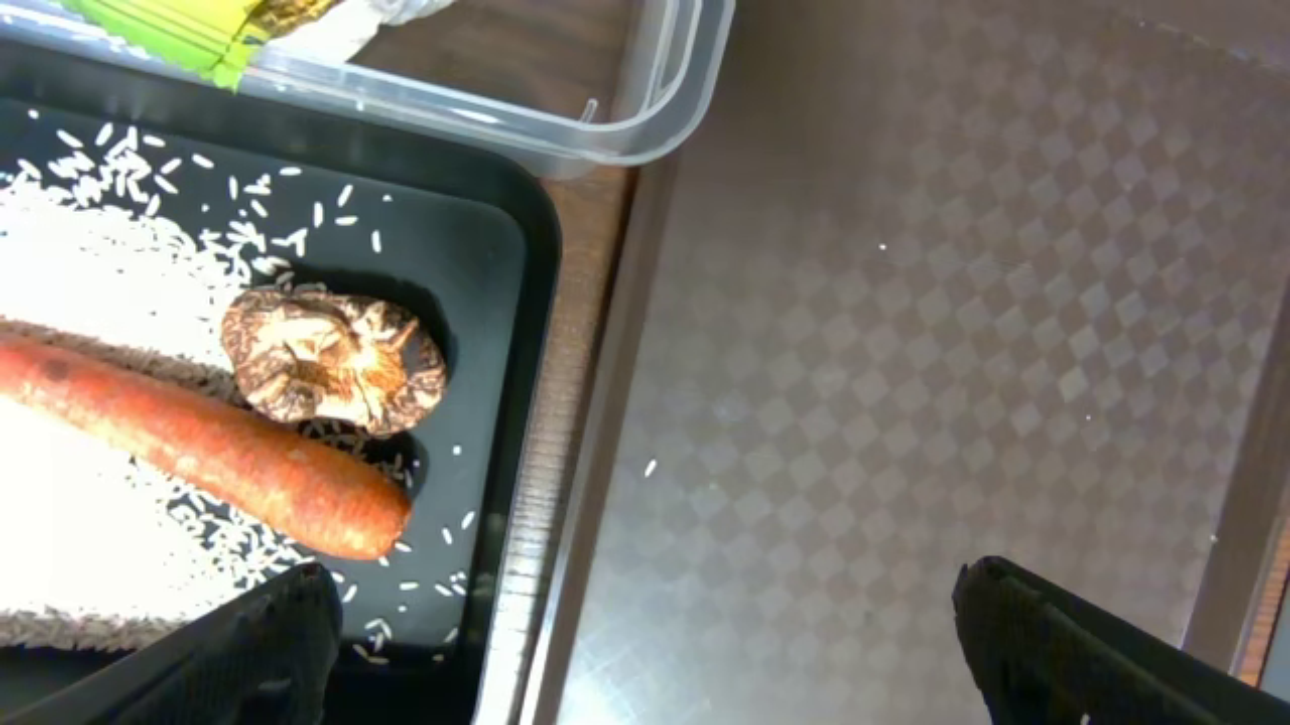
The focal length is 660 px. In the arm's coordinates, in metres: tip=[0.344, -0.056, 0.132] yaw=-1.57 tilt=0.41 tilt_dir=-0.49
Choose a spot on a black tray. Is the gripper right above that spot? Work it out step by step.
Black tray: at (464, 264)
Where the gripper would land: (568, 423)
Offset right in the image ≈ -0.034 m
Offset up in the image ≈ 0.055 m
Image right, in the arm's axes = (cos(yaw), sin(yaw)) = (cos(-1.57), sin(-1.57)) = (0.001, -1.000)
Image up, in the arm's axes = (-sin(yaw), cos(yaw)) = (1.000, 0.001)
Move = offset right × image right + offset up × image up = -0.034 × (0.001, -1.000) + 0.055 × (1.000, 0.001) = (0.055, 0.034) m
New position = tip + move = (0.344, -0.056) + (0.055, 0.034) = (0.399, -0.022) m
Distance to move = √(0.055² + 0.034²) = 0.065 m
Lined up (within 0.02 m)? 0.065 ≥ 0.02, so no
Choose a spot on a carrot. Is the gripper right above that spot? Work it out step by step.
Carrot: at (293, 482)
Where the gripper would land: (568, 423)
Offset right in the image ≈ -0.082 m
Offset up in the image ≈ -0.010 m
Image right, in the arm's axes = (cos(yaw), sin(yaw)) = (cos(-1.57), sin(-1.57)) = (0.001, -1.000)
Image up, in the arm's axes = (-sin(yaw), cos(yaw)) = (1.000, 0.001)
Move = offset right × image right + offset up × image up = -0.082 × (0.001, -1.000) + (-0.010) × (1.000, 0.001) = (-0.010, 0.082) m
New position = tip + move = (0.344, -0.056) + (-0.010, 0.082) = (0.334, 0.026) m
Distance to move = √((-0.010)² + 0.082²) = 0.083 m
Lined up (within 0.02 m)? 0.083 ≥ 0.02, so no
